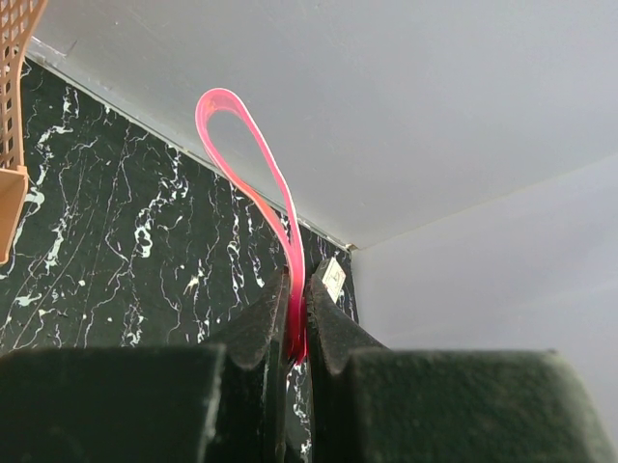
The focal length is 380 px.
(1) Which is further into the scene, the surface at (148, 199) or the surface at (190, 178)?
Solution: The surface at (190, 178)
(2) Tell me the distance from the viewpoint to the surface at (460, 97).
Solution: 59.9 centimeters
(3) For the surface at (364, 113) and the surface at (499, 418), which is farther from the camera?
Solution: The surface at (364, 113)
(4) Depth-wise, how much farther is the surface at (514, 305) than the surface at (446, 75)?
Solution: 16.3 centimeters
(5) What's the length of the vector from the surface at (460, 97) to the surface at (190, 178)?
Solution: 44.6 centimeters
